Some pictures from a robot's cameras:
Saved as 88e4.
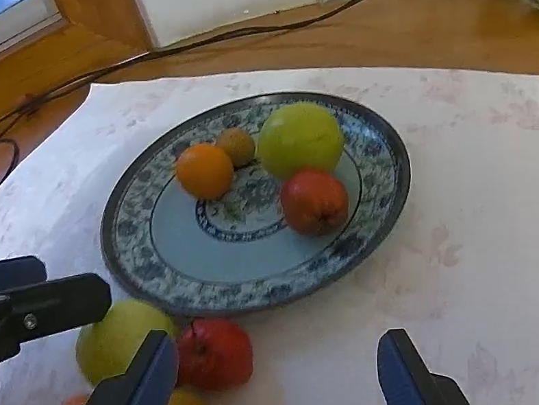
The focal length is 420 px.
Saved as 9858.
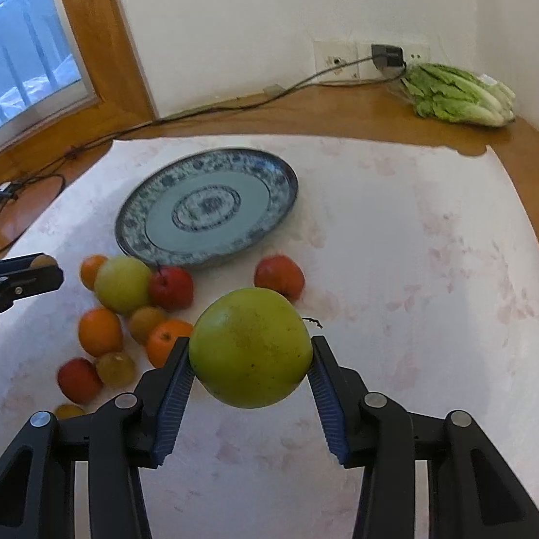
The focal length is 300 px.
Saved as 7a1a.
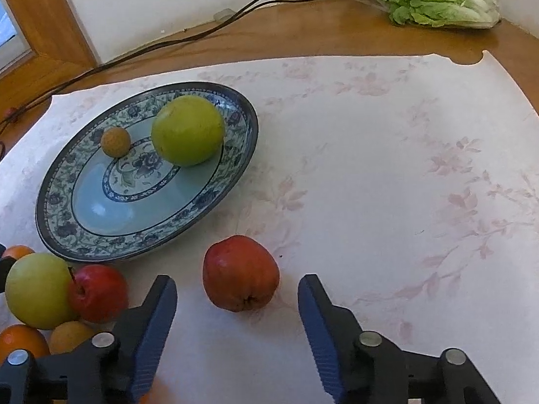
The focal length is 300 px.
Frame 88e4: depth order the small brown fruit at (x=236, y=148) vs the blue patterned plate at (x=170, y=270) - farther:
the small brown fruit
